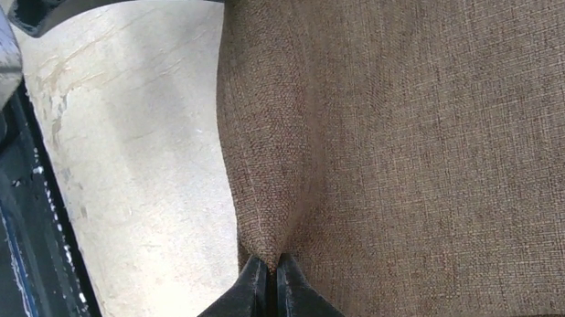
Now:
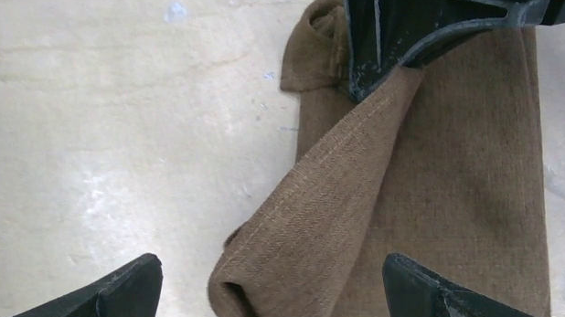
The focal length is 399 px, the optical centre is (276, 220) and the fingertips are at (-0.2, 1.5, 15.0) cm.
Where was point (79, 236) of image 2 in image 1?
[147, 225]
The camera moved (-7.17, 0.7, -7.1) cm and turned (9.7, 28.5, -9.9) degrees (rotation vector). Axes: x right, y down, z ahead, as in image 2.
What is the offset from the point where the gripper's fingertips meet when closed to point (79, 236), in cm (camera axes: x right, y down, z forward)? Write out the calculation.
Match in image 1: (147, 225)
Lens distortion: small
Corrected for the turn = (147, 225) rotated by (-9.7, -28.5, 9.9) degrees = (-153, 256)
Parallax in x = -153 - 79 = -232 px
Pixels from centre = -153 - 276 = -429 px
Depth = (focal length * move right - pixels from centre * move ahead) / parallax = (399 * (-7.17) - (-429) * (-7.1)) / (-232) = (-2860.83 - 3045.9) / (-232) = -5906.73 / (-232) = 25.5 cm
Right of the camera = (x - centre x) * depth / focal length = (79 - 276) * 25.5 / 399 = -12.6 cm
Down from the camera = (y - centre y) * depth / focal length = (236 - 220) * 25.5 / 399 = 1.0 cm
Offset = (right, down, depth) - fingertips = (-12.6, 1.0, 25.5) - (-0.2, 1.5, 15.0) = (-12.4, -0.5, 10.5) cm
Would closing now pinch that exact spot? no
